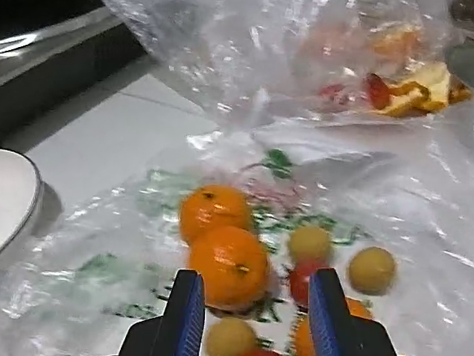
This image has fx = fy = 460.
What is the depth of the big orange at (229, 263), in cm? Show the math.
Actual size ≈ 4.5 cm
Opposite edges: (212, 228), (250, 305)
Size in the image = √((250 − 212)² + (305 − 228)²) = 86 px
Distance = focal length × actual size ÷ size in the image = 460 × 4.5 ÷ 86 = 24.1 cm
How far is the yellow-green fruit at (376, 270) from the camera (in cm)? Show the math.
Actual size ≈ 2.7 cm
Opposite edges: (348, 270), (396, 270)
Size in the image = 396 − 348 = 48 px
Distance = focal length × actual size ÷ size in the image = 460 × 2.7 ÷ 48 = 25.9 cm
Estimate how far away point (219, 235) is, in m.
0.240
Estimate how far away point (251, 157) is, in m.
0.314
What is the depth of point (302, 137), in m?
0.301
